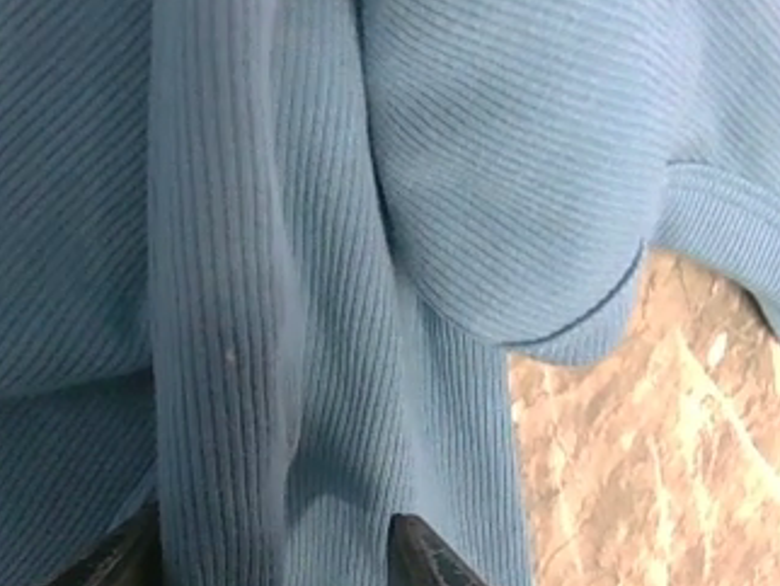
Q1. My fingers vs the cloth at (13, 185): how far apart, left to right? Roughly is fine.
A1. left: 3 centimetres

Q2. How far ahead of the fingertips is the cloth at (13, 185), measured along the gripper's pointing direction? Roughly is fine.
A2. roughly 2 centimetres

